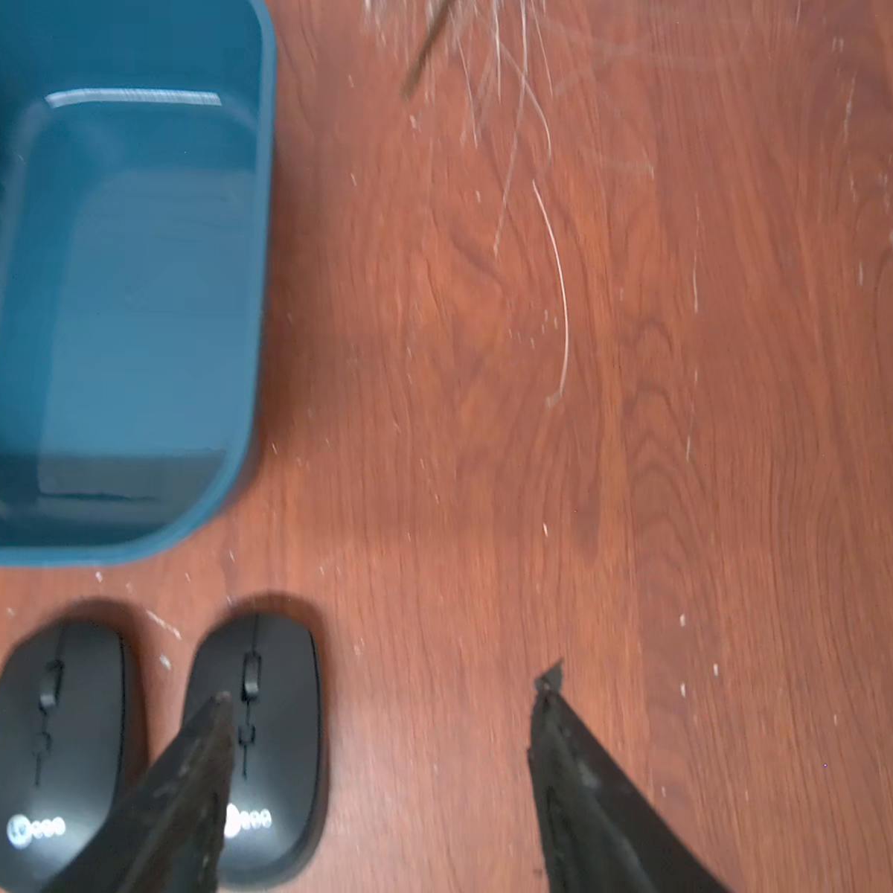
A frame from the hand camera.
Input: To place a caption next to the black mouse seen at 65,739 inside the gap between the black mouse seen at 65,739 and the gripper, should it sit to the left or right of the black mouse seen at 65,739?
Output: Right
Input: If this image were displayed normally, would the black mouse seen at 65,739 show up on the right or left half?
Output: Left
